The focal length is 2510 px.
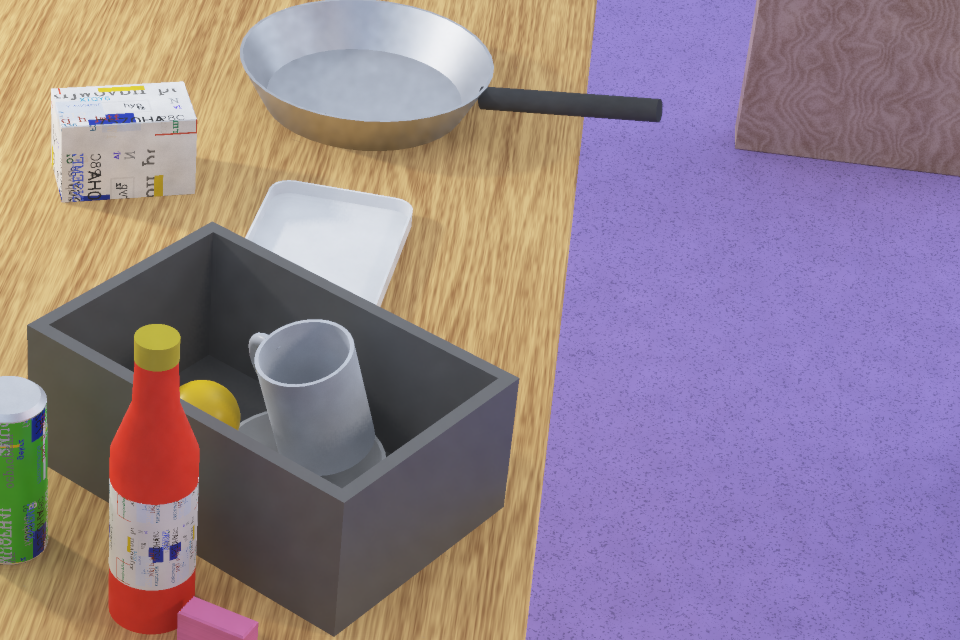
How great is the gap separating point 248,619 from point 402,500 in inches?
5.36

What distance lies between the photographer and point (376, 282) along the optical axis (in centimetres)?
212.3

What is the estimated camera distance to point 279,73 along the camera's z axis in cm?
240.6

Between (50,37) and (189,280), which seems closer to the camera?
(189,280)

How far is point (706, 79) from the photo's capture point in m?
3.99

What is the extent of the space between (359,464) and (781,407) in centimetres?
145.6

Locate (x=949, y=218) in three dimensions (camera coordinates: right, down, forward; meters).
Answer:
(0.694, -0.150, 3.704)

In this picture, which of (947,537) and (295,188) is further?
(947,537)

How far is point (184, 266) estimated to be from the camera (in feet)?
6.35

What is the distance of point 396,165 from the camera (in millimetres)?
2291

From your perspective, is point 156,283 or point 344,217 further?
point 344,217

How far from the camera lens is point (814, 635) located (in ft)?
9.51

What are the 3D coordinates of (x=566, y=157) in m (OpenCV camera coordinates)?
(0.080, -0.151, 2.331)

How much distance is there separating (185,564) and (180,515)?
0.153 feet

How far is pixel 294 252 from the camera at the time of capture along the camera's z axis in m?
2.15

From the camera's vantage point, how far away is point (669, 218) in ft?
11.92

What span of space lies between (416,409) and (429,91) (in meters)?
0.59
